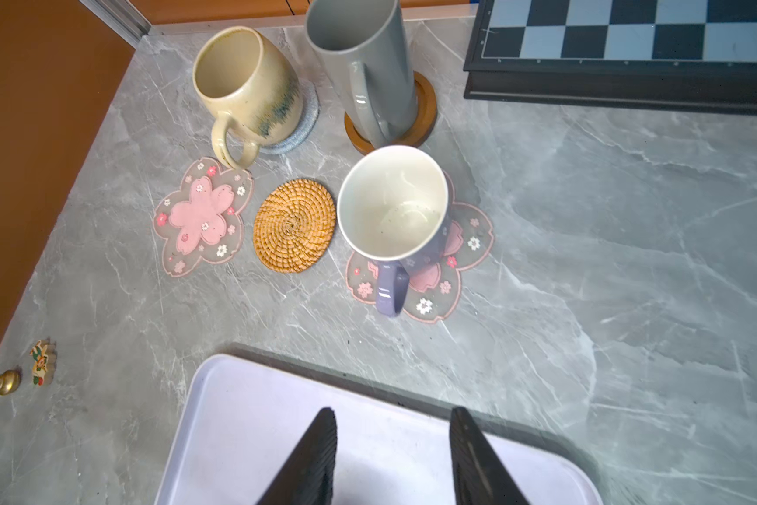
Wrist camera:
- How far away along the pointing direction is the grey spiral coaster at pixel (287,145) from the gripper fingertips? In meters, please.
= 0.326
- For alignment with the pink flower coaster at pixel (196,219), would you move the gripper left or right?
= left
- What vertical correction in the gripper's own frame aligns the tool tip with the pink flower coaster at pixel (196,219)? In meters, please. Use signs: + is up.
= -0.043
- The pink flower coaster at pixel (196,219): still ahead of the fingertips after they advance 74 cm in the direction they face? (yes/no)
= no
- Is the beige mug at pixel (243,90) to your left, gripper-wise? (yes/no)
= yes
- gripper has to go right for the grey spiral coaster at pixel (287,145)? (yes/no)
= no
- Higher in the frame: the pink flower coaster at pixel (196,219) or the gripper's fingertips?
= the pink flower coaster at pixel (196,219)
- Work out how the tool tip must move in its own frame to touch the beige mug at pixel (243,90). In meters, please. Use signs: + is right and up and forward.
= [-0.148, 0.095, 0.259]
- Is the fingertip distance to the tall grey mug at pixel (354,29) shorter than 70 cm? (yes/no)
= yes
